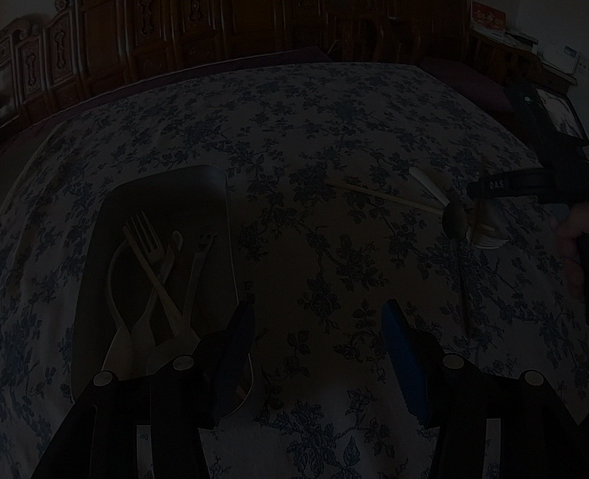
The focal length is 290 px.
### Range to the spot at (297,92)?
18.7 inches

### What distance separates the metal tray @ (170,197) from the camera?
10.2 inches

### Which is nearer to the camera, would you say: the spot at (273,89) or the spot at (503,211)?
the spot at (503,211)

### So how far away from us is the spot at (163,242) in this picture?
10.0 inches

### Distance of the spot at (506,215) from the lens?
10.7 inches

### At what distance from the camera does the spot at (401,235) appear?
10.1 inches

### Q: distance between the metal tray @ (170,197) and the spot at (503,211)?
14.5 inches

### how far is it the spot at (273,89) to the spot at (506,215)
17.4 inches

